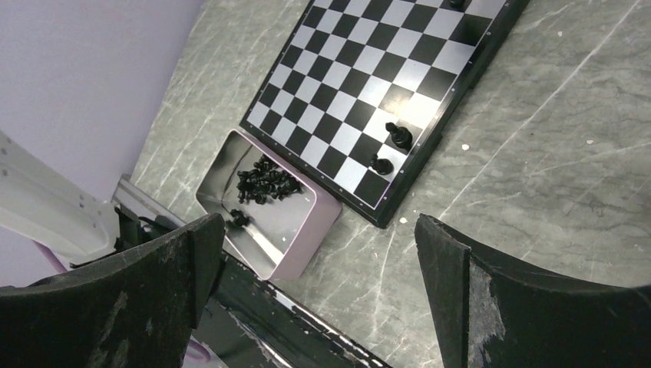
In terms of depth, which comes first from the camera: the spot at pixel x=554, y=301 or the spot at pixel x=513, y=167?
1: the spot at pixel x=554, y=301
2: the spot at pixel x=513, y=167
1
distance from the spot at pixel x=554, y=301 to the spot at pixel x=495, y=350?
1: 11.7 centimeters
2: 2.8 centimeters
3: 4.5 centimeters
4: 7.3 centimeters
2
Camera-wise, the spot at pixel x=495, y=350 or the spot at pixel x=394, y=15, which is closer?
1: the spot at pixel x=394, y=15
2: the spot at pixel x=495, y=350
2
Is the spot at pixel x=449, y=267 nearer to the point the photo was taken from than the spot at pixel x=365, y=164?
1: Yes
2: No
1
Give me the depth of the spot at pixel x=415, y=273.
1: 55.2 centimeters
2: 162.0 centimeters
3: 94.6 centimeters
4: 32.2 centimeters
4
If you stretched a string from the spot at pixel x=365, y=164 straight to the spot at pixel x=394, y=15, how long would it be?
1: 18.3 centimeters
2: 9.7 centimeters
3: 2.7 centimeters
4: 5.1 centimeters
1
